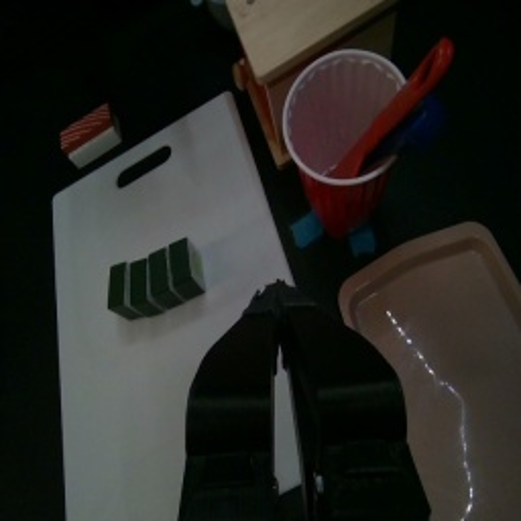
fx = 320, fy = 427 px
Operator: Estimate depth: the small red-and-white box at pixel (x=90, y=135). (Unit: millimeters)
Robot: Approximately 441 millimeters.
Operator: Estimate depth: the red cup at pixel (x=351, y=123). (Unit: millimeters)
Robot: Approximately 317 millimeters.
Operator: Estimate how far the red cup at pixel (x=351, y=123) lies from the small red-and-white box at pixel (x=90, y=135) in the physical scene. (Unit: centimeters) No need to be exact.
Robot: Somewhere around 35 centimeters.
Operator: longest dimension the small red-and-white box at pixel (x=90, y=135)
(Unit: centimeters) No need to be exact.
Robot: Around 8 centimeters long.
